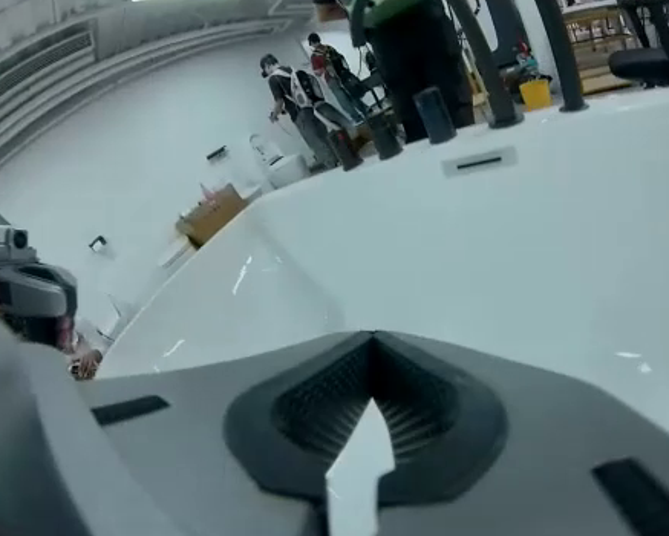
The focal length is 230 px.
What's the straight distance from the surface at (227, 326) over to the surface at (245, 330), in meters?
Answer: 0.05
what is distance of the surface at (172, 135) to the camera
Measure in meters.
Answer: 2.25
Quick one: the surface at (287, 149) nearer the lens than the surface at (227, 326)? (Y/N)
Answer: N.
